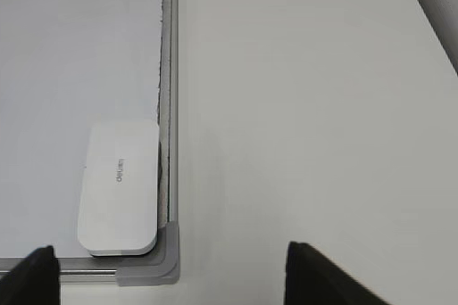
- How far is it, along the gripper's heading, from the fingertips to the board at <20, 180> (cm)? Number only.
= 25.6
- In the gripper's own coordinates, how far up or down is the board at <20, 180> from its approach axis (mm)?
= down: 85
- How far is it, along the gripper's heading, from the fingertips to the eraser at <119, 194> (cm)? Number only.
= 21.7
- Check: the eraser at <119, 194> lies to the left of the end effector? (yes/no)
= yes
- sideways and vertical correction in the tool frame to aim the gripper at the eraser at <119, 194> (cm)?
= left: 3.7 / down: 8.1
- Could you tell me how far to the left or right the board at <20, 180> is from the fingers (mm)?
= left: 127
